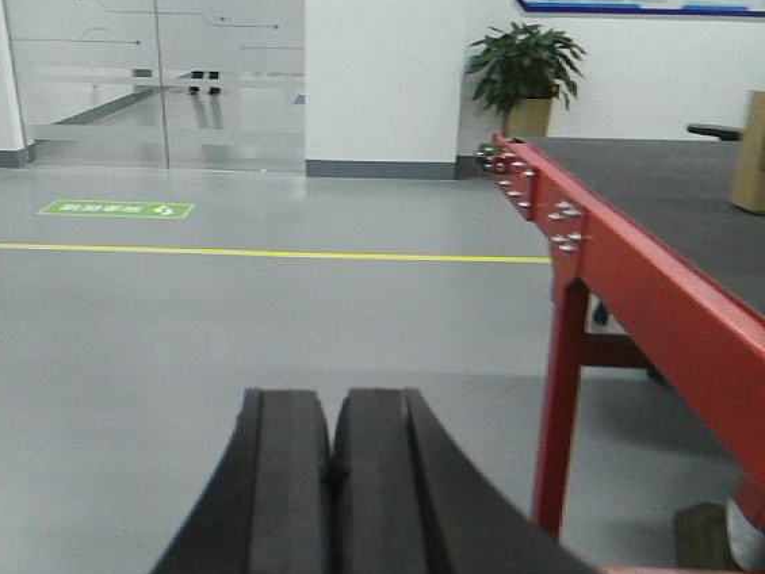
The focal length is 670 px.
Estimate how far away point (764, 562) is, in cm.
112.6
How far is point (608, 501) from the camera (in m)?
1.467
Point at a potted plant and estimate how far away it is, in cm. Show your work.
Position in the image: (526, 67)
Opposite edges: (466, 71), (577, 88)
Span in the image = sqrt((577 - 466)^2 + (88 - 71)^2) = 112 px
Actual span: about 61.6 cm
Distance = focal length * actual span / span in the image = 670 * 61.6 / 112 = 368.5 cm
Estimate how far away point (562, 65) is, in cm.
369.5
